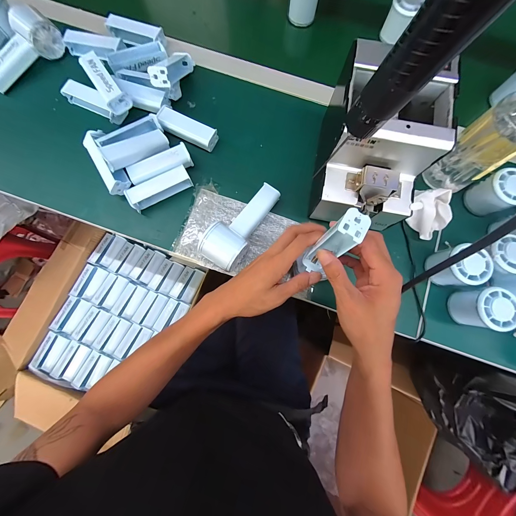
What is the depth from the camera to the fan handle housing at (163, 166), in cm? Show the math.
Opposite edges: (130, 180), (189, 153)
Physical span parallel to the image plane ≈ 10.9 cm
Apparent span = √((189 − 130)² + (180 − 153)²) = 65 px
Focal length ≈ 230 px
Distance from the camera = focal length × physical span / apparent span = 230 × 10.9 / 65 = 38.6 cm
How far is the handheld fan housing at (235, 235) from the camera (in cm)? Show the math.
Opposite edges: (265, 182), (214, 264)
Physical span parallel to the image plane ≈ 15.0 cm
Apparent span = √((265 − 214)² + (264 − 182)²) = 97 px
Distance from the camera = focal length × physical span / apparent span = 230 × 15.0 / 97 = 35.6 cm
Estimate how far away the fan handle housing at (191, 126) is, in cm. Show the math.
Opposite edges: (156, 114), (217, 143)
Physical span parallel to the image plane ≈ 11.5 cm
Apparent span = √((217 − 156)² + (143 − 114)²) = 68 px
Distance from the camera = focal length × physical span / apparent span = 230 × 11.5 / 68 = 38.9 cm
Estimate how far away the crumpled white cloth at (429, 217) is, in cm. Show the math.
Opposite edges: (428, 189), (428, 240)
Physical span parallel to the image plane ≈ 8.1 cm
Apparent span = 240 − 189 = 51 px
Distance from the camera = focal length × physical span / apparent span = 230 × 8.1 / 51 = 36.5 cm
